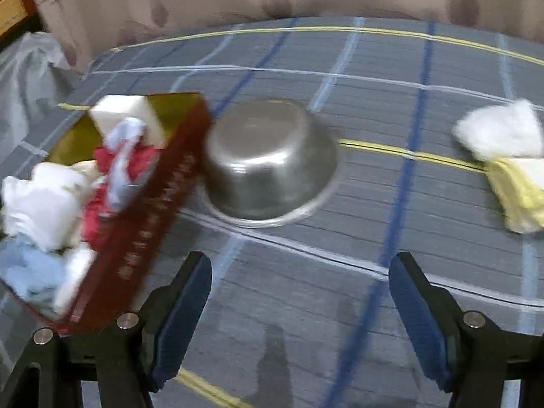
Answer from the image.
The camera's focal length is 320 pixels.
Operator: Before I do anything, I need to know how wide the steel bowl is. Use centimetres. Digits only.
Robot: 10.6
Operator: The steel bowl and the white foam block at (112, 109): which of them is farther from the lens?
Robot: white foam block
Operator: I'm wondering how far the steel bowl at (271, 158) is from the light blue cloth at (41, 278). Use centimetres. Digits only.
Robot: 20.3
